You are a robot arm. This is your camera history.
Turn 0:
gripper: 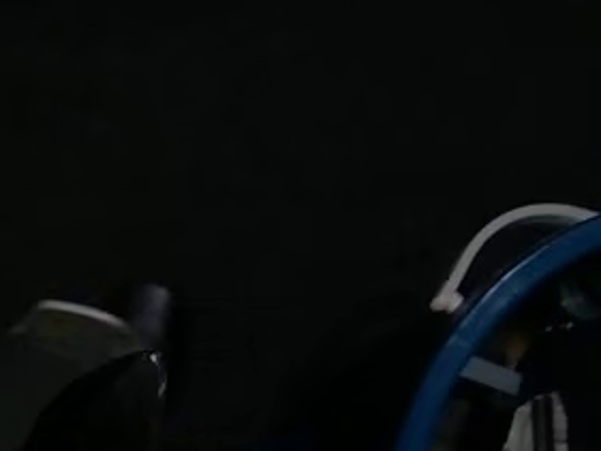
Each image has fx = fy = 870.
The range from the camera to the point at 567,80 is sixty-four centimetres.
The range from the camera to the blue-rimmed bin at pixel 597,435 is thirty-nine centimetres.
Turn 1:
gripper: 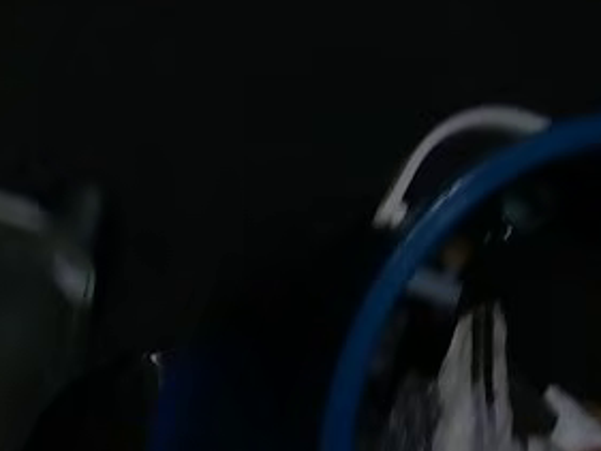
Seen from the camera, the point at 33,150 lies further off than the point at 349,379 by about twenty-one centimetres.
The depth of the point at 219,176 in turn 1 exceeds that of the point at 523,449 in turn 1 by nineteen centimetres.
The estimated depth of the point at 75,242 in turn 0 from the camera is fifty-eight centimetres.
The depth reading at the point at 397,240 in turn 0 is sixty-one centimetres.
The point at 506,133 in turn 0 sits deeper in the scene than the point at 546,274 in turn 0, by twenty-nine centimetres.
